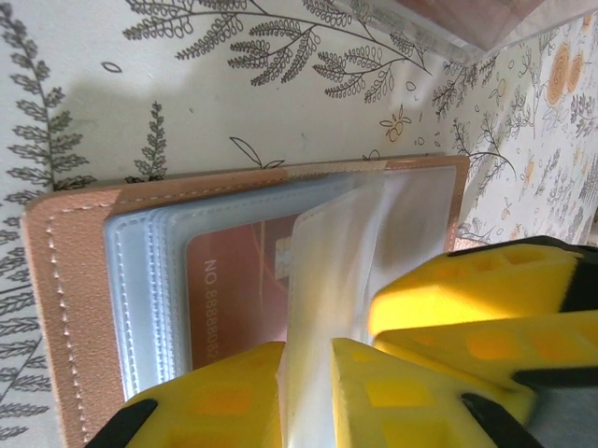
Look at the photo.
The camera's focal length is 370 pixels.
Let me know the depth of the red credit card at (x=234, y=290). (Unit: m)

0.085

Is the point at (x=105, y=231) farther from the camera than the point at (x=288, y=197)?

no

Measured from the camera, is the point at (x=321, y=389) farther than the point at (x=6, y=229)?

yes

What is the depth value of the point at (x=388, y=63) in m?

0.121

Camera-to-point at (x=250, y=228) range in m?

0.084

